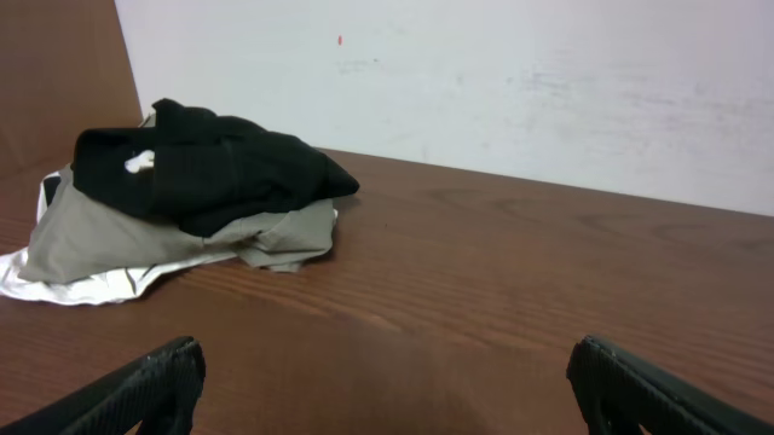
### In which lateral direction, left or right, does the cloth seen at column 235, row 170 sit relative to the gripper?
Left, no doubt.

### Estimate the distance from the camera to the cloth seen at column 235, row 170. No need to be exact.
Approximately 341 millimetres.

